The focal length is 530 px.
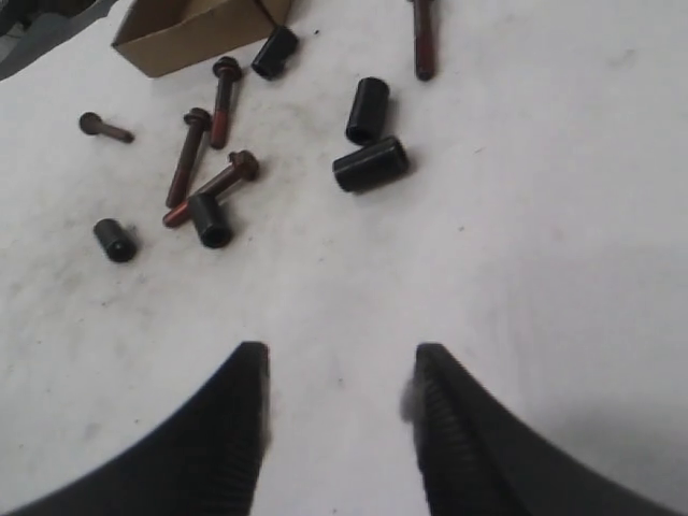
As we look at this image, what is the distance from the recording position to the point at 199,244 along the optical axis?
29.4 centimetres

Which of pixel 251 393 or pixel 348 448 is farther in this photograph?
pixel 348 448

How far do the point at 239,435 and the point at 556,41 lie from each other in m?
0.221

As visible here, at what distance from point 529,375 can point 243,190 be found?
186 millimetres

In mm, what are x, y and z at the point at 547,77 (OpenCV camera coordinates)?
(86, -68, 229)

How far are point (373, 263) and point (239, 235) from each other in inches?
3.48

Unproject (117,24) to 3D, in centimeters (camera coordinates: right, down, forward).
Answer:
(-22.6, -20.8, 52.2)

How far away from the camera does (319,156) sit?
27.9cm

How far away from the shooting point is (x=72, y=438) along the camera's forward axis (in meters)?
0.270

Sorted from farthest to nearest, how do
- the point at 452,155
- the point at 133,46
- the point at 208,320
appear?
the point at 133,46
the point at 208,320
the point at 452,155

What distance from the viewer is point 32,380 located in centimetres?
31.0

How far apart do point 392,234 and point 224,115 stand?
0.166 meters

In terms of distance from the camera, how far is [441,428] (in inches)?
3.72

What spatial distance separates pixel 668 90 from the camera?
19.8 centimetres

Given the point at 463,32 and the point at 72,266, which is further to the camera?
the point at 72,266

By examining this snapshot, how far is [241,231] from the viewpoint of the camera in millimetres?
281

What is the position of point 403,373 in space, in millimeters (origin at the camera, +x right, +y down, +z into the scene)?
(21, 51, 195)

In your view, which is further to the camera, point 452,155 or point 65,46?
point 65,46

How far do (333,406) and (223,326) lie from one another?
0.078 meters

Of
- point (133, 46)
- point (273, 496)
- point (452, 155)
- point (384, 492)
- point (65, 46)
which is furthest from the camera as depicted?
point (65, 46)

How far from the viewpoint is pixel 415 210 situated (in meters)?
0.230

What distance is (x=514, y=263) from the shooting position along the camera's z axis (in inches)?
7.65

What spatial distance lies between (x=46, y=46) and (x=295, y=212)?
0.516 m
